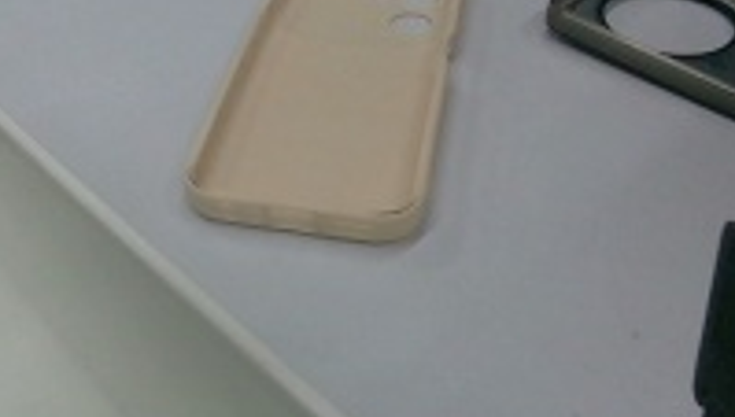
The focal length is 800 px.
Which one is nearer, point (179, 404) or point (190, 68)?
point (179, 404)

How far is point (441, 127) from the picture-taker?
0.997 feet

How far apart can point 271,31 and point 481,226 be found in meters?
0.140

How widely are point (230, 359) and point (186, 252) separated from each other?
137 millimetres

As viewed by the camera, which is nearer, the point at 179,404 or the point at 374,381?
the point at 179,404

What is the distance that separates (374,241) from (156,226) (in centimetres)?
7.3

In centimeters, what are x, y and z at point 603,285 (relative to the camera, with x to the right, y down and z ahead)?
(6.8, 2.3, 25.1)

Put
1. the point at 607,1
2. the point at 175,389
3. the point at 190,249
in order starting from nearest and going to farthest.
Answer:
1. the point at 175,389
2. the point at 190,249
3. the point at 607,1

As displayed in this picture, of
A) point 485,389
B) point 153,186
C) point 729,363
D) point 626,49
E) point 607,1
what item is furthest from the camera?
point 607,1

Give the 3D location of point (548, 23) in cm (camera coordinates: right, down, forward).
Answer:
(7.4, -7.7, 34.8)

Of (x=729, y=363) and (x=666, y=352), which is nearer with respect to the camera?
(x=729, y=363)

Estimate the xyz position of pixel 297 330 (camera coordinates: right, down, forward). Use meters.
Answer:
(-0.021, 0.036, 0.234)

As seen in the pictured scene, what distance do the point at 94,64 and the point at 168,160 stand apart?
76 millimetres

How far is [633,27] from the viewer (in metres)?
0.353

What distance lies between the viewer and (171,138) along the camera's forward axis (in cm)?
29.7

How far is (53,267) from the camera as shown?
18.0 centimetres

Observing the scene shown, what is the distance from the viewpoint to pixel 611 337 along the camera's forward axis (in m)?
0.238

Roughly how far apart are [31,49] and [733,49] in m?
0.291

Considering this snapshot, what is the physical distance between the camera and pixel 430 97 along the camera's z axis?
0.310 meters

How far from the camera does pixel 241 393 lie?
0.420ft

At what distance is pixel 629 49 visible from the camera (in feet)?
1.078

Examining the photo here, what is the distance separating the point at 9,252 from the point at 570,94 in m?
0.213

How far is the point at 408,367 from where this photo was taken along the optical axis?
22.7 cm
